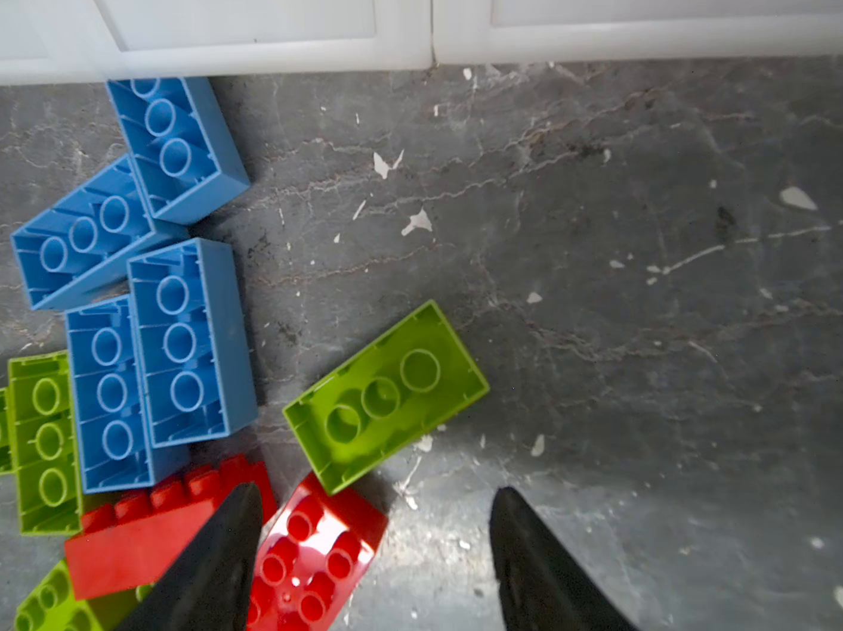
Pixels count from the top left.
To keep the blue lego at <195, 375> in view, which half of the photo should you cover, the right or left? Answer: right
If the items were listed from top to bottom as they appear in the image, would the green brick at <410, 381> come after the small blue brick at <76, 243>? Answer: yes
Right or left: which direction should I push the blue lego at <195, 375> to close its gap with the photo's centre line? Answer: right
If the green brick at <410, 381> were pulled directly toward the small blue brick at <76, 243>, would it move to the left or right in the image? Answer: left
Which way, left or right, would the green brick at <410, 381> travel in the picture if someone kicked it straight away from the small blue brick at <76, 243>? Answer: right
